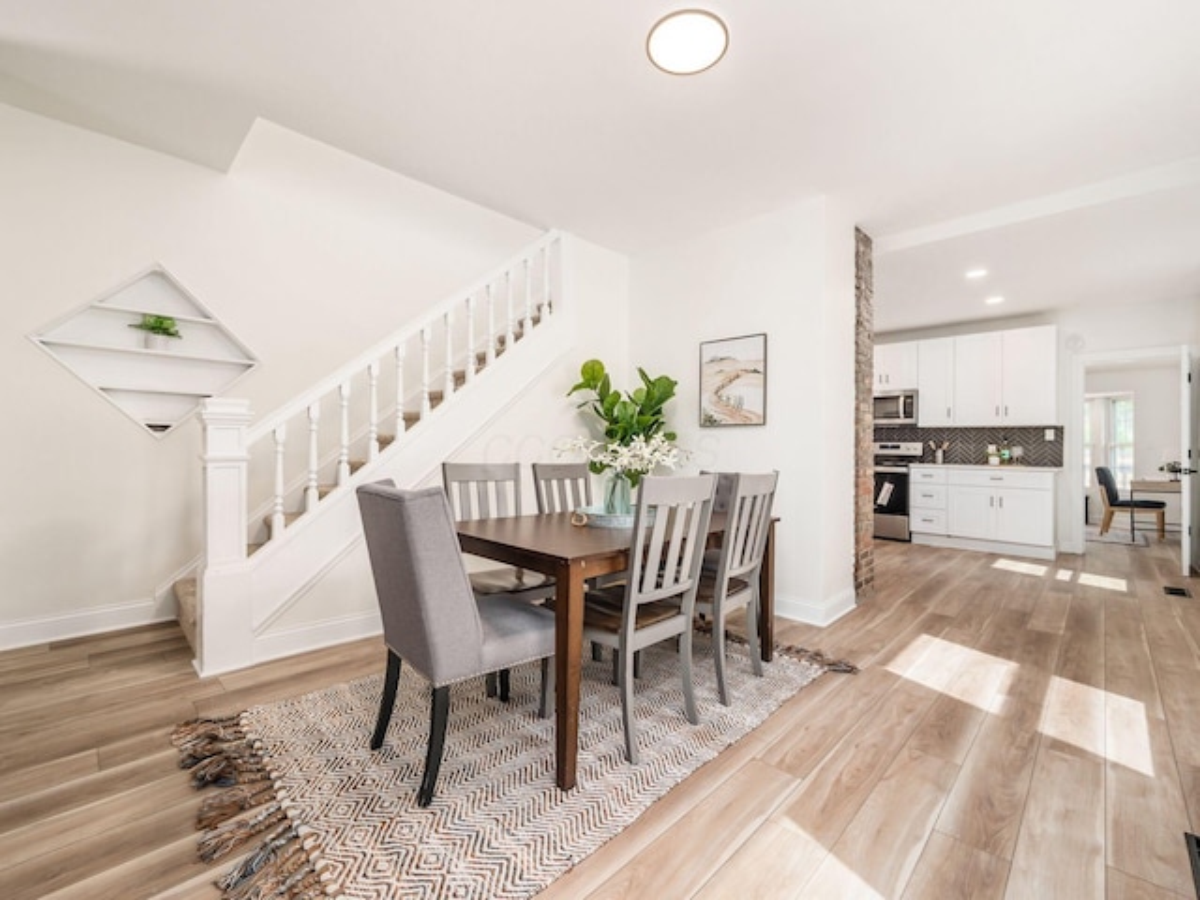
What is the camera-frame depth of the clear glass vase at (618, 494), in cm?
253.5
